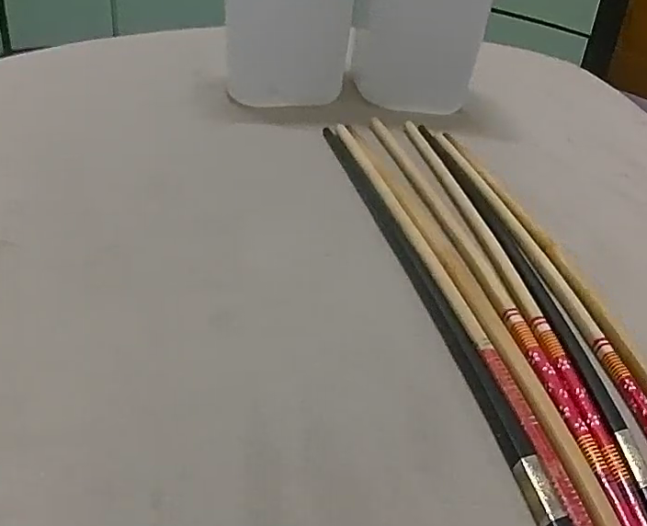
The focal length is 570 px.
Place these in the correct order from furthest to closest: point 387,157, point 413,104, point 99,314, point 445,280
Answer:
point 413,104 → point 387,157 → point 445,280 → point 99,314

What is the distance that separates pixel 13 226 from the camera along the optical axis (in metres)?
0.210

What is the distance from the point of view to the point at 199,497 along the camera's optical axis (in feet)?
0.422

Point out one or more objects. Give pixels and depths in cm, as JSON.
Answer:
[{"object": "beige table", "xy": [131, 404], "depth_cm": 14.9}]

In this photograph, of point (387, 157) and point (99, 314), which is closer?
point (99, 314)

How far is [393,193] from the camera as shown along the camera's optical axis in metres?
0.240

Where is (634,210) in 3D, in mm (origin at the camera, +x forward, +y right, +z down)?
(272, 167, -36)

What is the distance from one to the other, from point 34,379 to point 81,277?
0.047m

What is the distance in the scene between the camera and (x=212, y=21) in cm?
174.9

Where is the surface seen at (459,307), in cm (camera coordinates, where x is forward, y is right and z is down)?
(18.8, 4.6, 1.4)

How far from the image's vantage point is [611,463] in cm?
14.4

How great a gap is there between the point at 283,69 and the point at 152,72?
0.348 ft

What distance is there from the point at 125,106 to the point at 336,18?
4.94 inches

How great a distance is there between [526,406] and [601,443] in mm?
27

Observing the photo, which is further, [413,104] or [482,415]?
[413,104]

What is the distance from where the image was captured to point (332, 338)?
175 millimetres

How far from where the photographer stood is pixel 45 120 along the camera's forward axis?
28.8 cm

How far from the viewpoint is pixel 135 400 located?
0.150m
